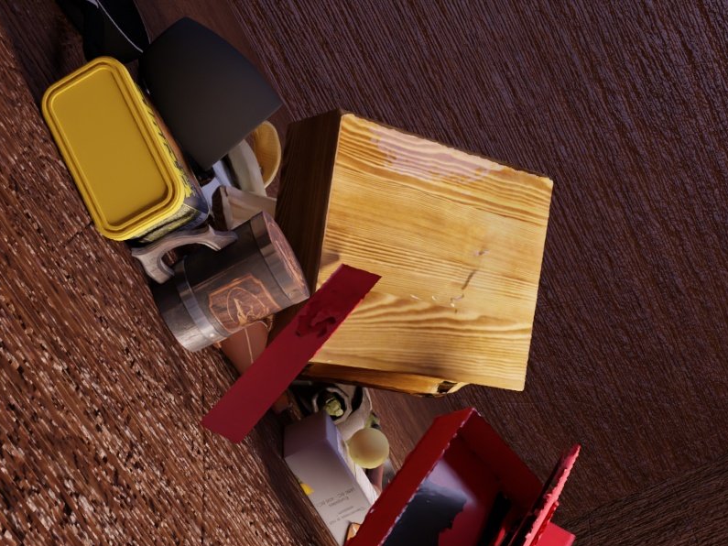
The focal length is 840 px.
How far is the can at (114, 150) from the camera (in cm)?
67.6
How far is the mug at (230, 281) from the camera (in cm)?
68.6
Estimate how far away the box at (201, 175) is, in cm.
102.4
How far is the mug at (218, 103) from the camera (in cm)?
68.6
